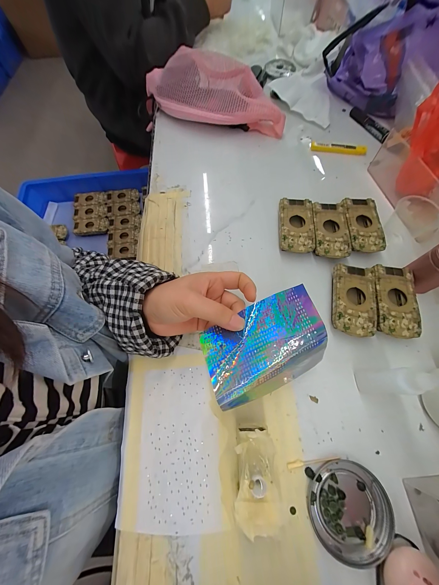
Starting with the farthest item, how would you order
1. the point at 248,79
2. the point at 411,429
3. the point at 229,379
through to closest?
the point at 248,79
the point at 411,429
the point at 229,379

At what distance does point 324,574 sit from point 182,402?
0.20 m

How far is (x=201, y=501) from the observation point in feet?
0.73

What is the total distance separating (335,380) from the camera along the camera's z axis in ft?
0.87

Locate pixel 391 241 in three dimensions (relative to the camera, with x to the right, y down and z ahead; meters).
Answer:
(0.267, -0.079, 0.337)

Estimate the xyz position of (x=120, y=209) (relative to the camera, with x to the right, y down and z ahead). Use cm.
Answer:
(-29.9, -25.1, 65.5)

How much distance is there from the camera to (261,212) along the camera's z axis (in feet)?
1.18

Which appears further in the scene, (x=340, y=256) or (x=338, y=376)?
(x=340, y=256)

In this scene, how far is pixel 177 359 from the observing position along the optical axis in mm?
276

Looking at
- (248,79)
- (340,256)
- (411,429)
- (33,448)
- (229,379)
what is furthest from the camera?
(248,79)

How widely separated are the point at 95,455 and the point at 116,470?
5.0 centimetres

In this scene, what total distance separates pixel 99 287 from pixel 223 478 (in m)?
0.24

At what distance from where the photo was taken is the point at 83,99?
1.40 metres

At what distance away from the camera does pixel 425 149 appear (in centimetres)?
28.8

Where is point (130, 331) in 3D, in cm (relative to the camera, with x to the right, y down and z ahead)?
(-8.7, 3.9, 21.2)

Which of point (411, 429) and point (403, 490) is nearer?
point (403, 490)

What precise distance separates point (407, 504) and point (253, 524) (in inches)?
6.39

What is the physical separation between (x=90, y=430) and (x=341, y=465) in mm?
262

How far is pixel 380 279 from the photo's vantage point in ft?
0.96

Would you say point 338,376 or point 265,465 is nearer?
point 265,465

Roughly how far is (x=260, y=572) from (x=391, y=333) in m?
0.28

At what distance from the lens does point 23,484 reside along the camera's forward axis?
16.0 centimetres

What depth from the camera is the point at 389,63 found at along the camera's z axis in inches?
15.80
